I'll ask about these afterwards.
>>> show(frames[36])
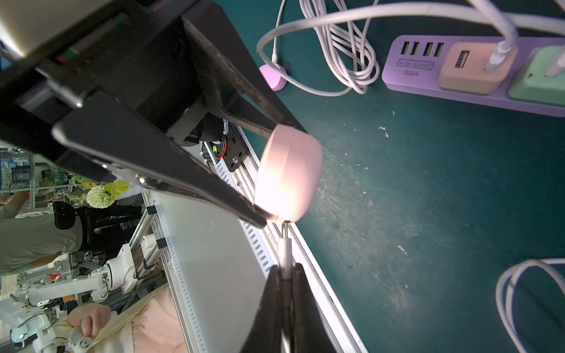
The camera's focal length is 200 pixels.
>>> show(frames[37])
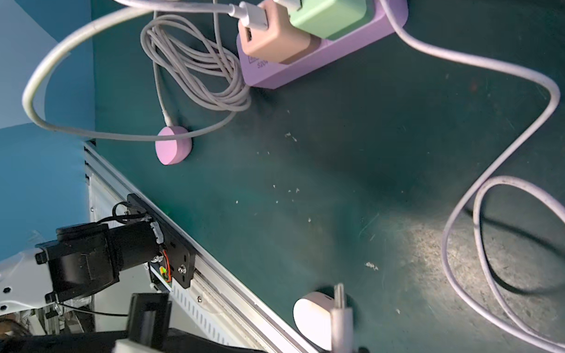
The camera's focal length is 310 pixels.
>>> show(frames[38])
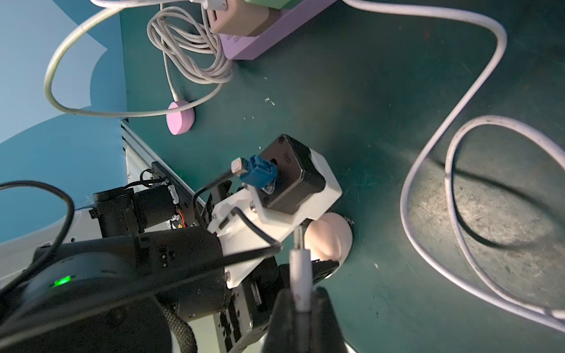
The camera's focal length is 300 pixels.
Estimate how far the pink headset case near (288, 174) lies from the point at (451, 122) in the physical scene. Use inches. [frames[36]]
9.3 in
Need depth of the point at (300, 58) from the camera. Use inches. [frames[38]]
11.0 in
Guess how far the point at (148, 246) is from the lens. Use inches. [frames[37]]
21.1 in
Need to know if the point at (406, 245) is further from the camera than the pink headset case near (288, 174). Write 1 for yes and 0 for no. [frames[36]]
1
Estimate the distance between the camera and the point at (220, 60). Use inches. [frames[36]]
3.7 in
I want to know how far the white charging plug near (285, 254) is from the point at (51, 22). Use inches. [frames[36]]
4.6 in
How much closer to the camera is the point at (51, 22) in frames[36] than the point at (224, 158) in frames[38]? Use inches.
14.3 in
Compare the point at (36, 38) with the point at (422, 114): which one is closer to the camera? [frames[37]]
The point at (422, 114)
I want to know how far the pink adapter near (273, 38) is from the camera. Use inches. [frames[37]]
8.9 in
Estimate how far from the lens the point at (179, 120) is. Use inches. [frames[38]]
18.3 in
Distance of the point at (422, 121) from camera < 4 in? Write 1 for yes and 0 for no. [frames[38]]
0
